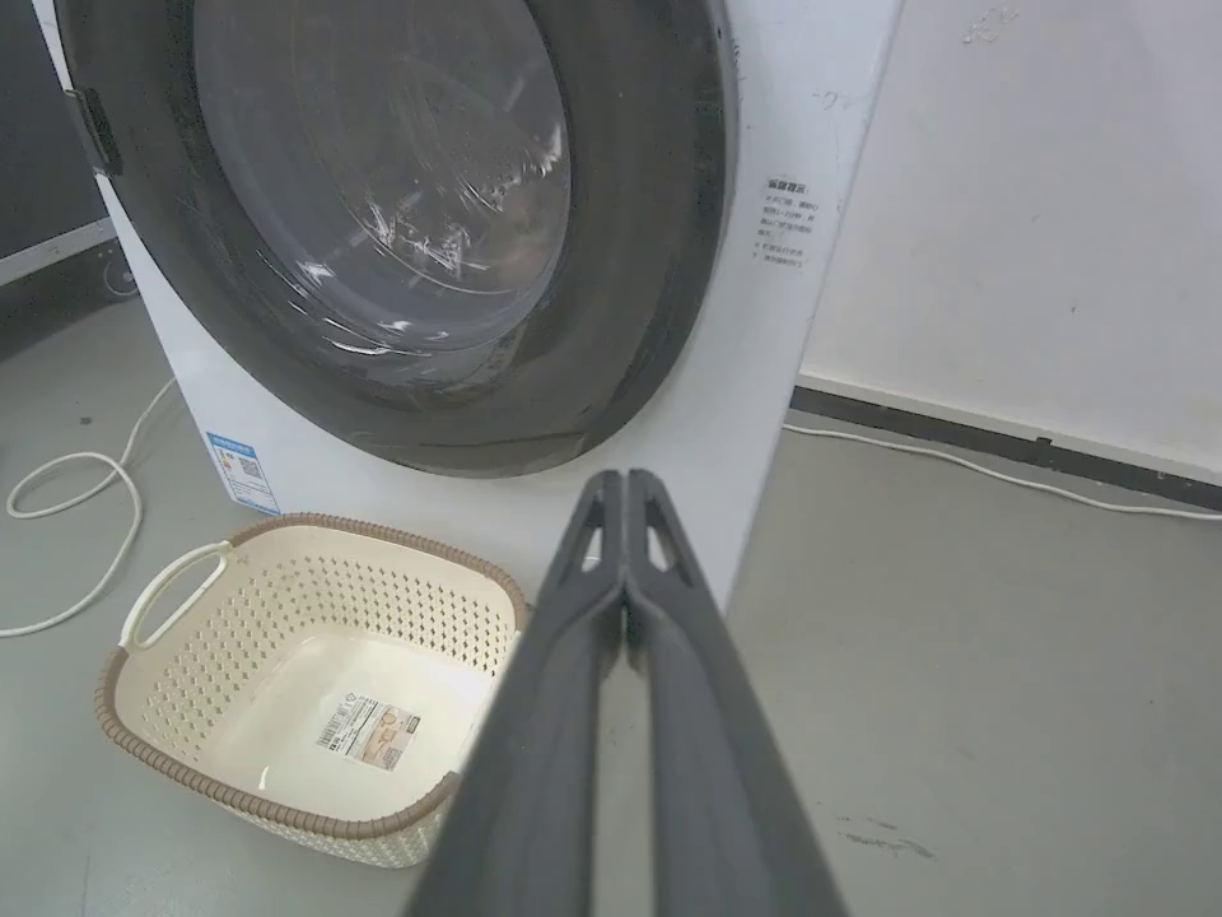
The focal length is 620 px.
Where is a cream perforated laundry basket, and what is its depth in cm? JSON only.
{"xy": [298, 698], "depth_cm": 60.1}
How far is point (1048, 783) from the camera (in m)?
0.58
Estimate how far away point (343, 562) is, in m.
0.61
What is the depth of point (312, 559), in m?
0.61
